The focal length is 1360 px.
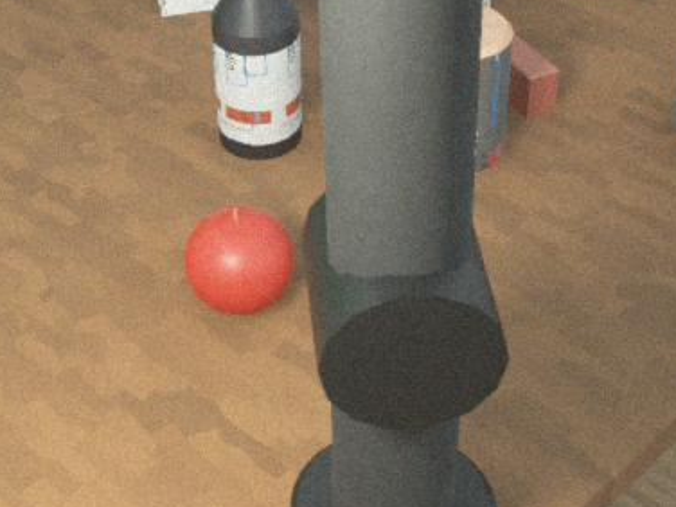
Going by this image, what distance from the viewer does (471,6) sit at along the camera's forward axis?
52.2 centimetres

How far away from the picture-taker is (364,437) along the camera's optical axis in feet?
2.200

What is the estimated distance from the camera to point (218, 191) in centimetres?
100.5

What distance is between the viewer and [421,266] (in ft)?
1.946

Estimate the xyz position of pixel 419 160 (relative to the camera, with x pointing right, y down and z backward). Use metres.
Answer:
(0.033, -0.038, -0.555)

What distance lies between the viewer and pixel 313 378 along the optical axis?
86.3cm

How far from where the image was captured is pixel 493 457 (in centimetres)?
81.7

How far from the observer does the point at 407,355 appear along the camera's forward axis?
1.993ft

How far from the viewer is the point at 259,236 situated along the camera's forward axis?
2.853 ft

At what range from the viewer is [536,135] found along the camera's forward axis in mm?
1054

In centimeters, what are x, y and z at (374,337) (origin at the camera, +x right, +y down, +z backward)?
(1.6, 3.6, -59.8)

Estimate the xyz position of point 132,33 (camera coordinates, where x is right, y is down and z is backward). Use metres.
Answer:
(-0.180, -0.193, -1.173)
